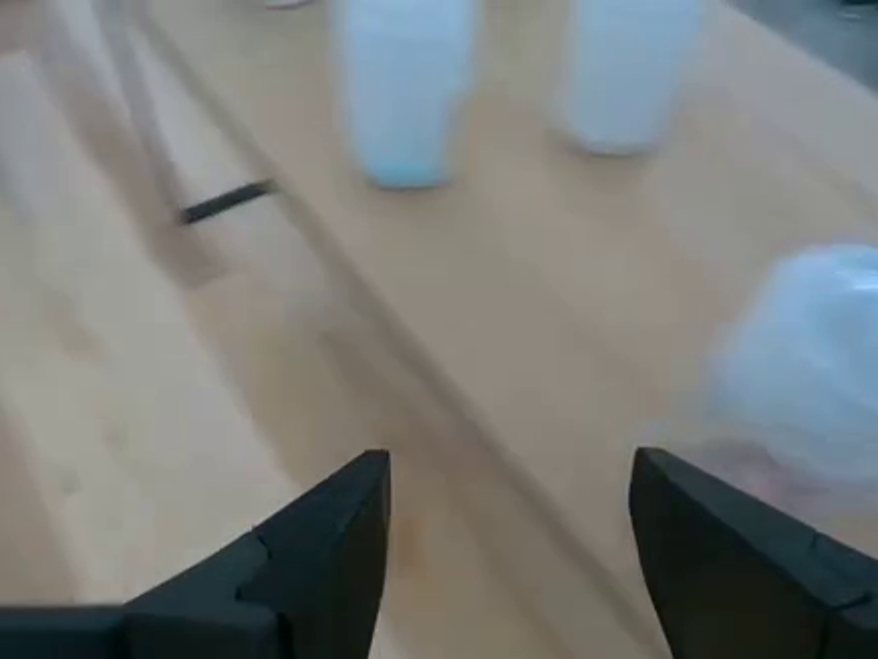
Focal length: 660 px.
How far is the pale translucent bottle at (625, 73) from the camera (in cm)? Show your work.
Physical size ≈ 3.4 cm
Opposite edges: (566, 66), (680, 80)
Size in pixels = √((680 − 566)² + (80 − 66)²) = 115 px
Depth = focal length × physical size / size in pixels = 660 × 3.4 / 115 = 19.5 cm
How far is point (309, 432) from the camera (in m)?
0.31
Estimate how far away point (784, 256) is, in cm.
18.1
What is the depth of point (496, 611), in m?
0.27
